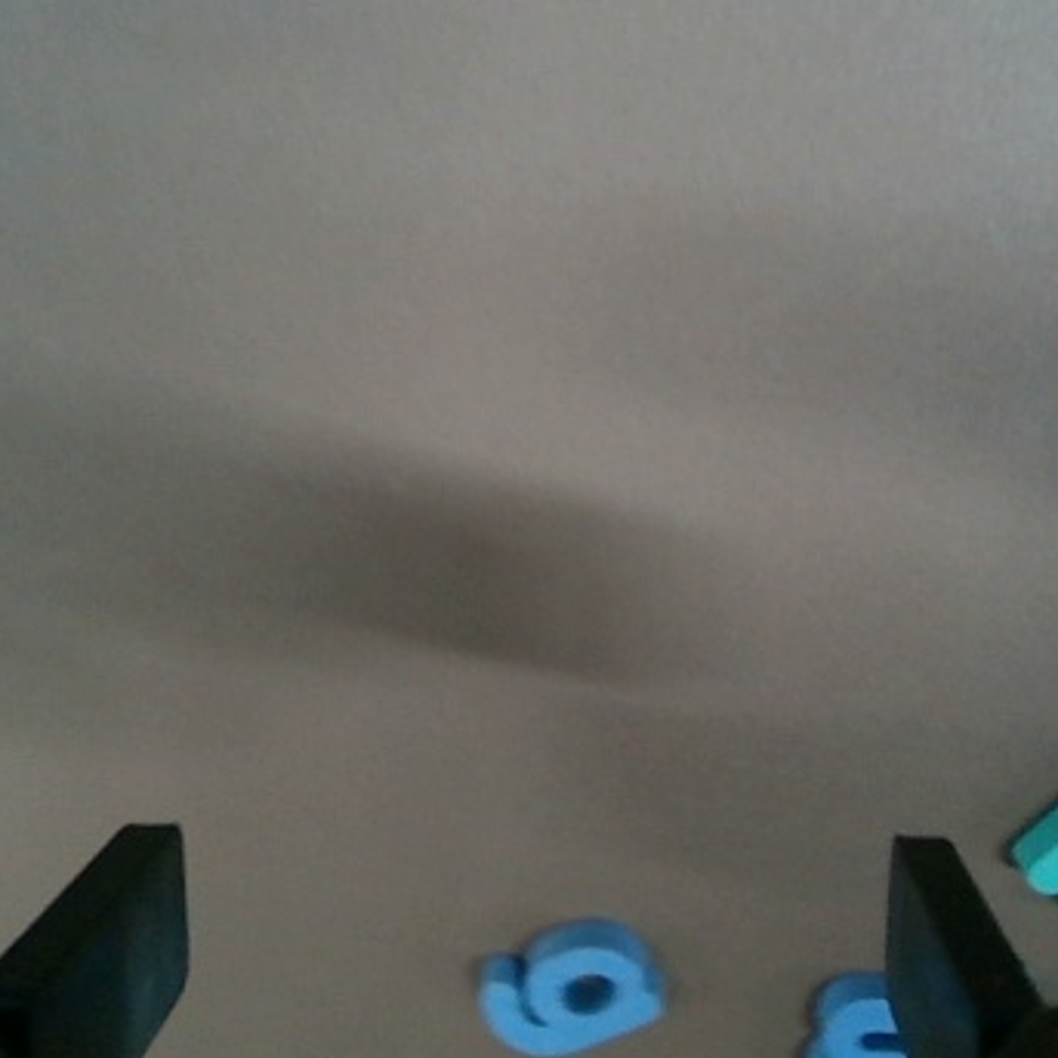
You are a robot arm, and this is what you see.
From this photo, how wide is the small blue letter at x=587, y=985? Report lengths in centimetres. 3.6 cm
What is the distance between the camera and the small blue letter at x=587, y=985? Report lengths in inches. 9.5 in
